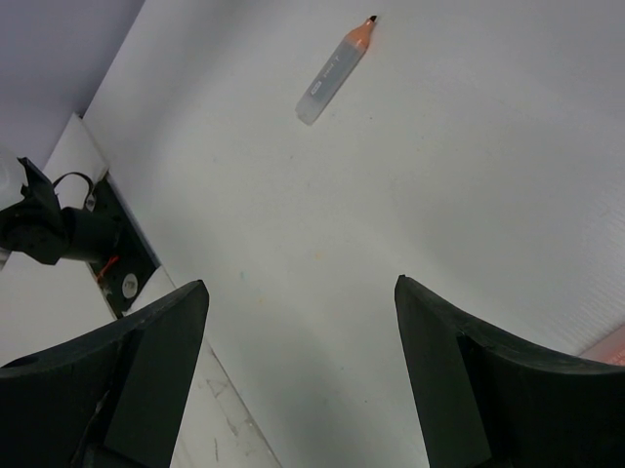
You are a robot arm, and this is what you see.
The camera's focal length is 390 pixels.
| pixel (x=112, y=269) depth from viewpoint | 0.481 metres |
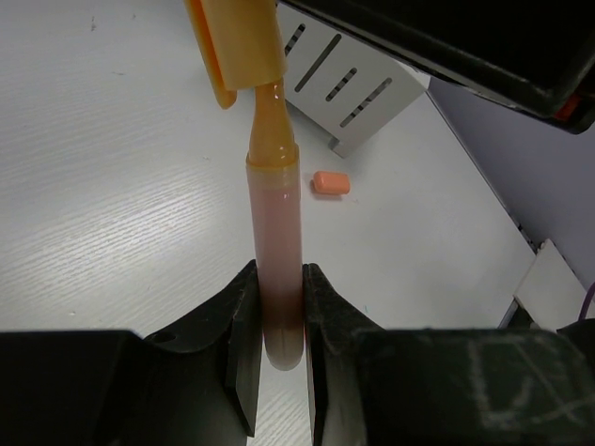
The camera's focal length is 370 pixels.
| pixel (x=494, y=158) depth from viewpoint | 0.639 metres |
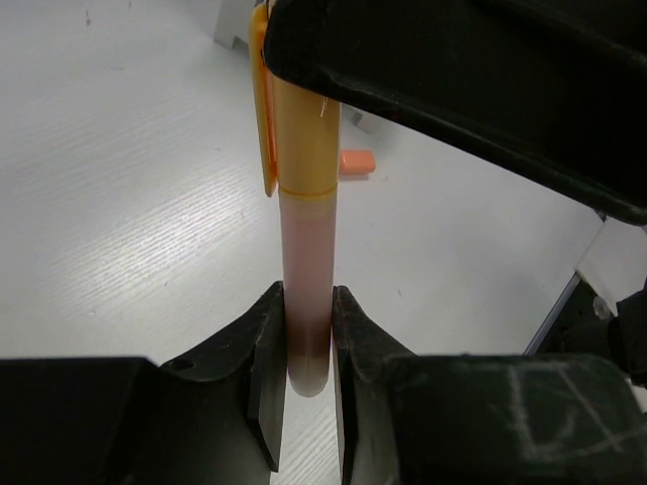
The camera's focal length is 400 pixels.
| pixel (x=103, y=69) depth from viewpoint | 0.332 metres |
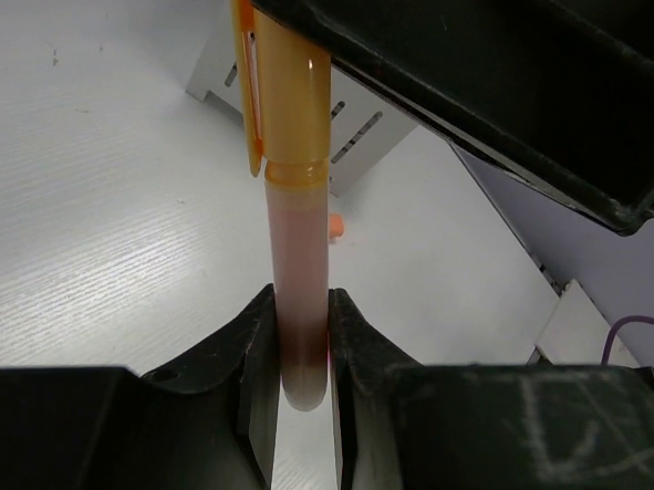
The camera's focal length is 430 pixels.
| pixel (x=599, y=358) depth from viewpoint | 0.611 metres |
